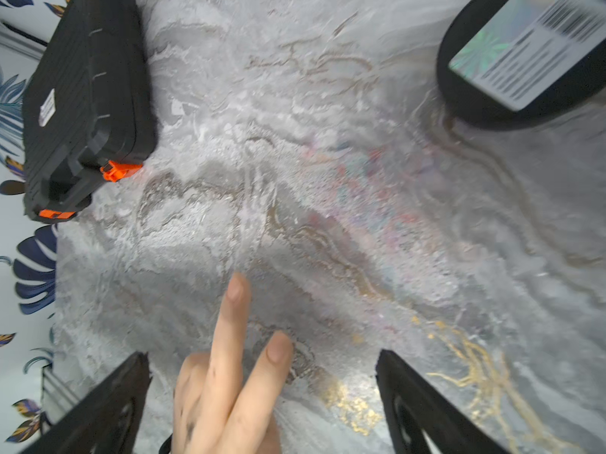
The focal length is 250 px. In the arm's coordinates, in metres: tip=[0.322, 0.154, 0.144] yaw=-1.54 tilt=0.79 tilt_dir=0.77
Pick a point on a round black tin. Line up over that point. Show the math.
Round black tin: at (538, 59)
Spot straight below the gripper: (361, 302)
Offset right in the picture: about 0.104 m
Offset up in the picture: about 0.139 m
Picture right, in the arm's axes = (cos(yaw), sin(yaw)) = (cos(-1.54), sin(-1.54)) = (0.031, -1.000)
Picture up, in the arm's axes = (-sin(yaw), cos(yaw)) = (1.000, 0.031)
Move = offset right * picture right + offset up * picture up = 0.104 * (0.031, -1.000) + 0.139 * (1.000, 0.031) = (0.142, -0.100) m
New position = tip + move = (0.322, 0.154) + (0.142, -0.100) = (0.464, 0.054) m
Distance to move = sqrt(0.142^2 + (-0.100)^2) = 0.174 m
Lined up before moving (within 0.02 m)? 0.174 >= 0.02, so no
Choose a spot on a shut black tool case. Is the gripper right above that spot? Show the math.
Shut black tool case: at (86, 102)
Spot straight below the gripper: (361, 302)
Offset right in the picture: about -0.330 m
Offset up in the picture: about 0.220 m
Picture right, in the arm's axes = (cos(yaw), sin(yaw)) = (cos(-1.54), sin(-1.54)) = (0.031, -1.000)
Picture up, in the arm's axes = (-sin(yaw), cos(yaw)) = (1.000, 0.031)
Move = offset right * picture right + offset up * picture up = -0.330 * (0.031, -1.000) + 0.220 * (1.000, 0.031) = (0.210, 0.337) m
New position = tip + move = (0.322, 0.154) + (0.210, 0.337) = (0.532, 0.491) m
Distance to move = sqrt(0.210^2 + 0.337^2) = 0.397 m
Lined up (within 0.02 m)? 0.397 >= 0.02, so no
